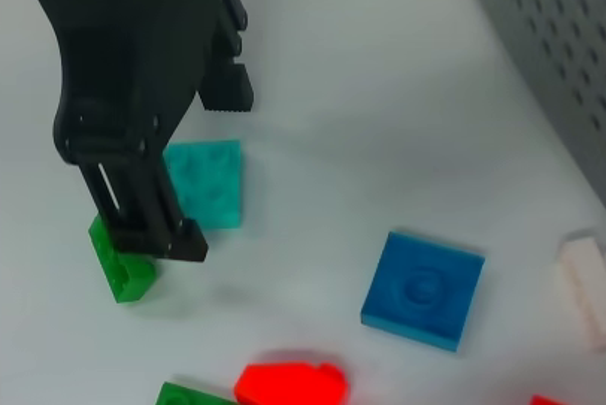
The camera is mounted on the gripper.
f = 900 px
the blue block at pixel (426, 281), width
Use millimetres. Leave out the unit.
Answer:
31
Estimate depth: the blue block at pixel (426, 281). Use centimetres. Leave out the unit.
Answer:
29.8
